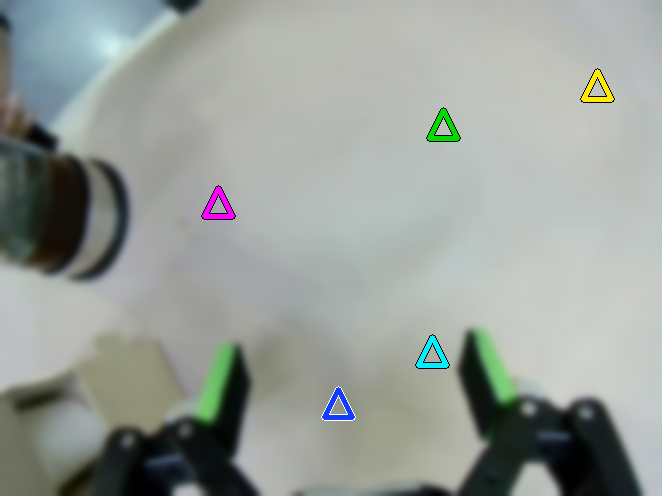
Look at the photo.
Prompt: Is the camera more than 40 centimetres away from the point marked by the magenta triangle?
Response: No

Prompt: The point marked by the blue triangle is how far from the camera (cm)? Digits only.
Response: 23.3

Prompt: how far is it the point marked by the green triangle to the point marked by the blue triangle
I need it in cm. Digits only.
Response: 19.8

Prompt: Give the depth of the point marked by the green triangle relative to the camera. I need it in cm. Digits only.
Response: 23.5

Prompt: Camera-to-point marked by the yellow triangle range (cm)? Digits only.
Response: 21.9

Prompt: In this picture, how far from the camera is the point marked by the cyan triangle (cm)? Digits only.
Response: 22.7

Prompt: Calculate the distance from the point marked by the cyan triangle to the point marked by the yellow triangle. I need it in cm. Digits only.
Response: 24.0

